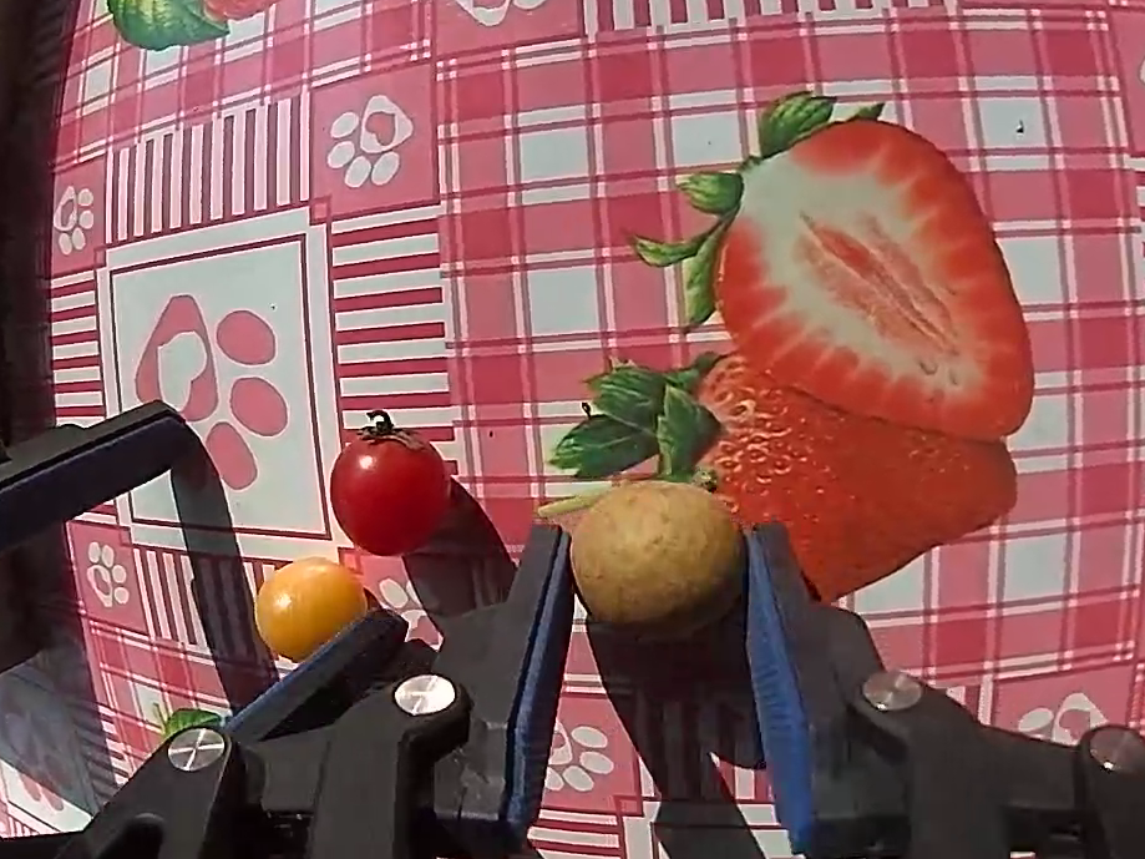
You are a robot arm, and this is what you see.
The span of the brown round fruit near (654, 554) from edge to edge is 25 mm.
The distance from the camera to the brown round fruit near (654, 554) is 106 mm.
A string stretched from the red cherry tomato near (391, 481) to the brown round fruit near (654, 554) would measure 46 mm.
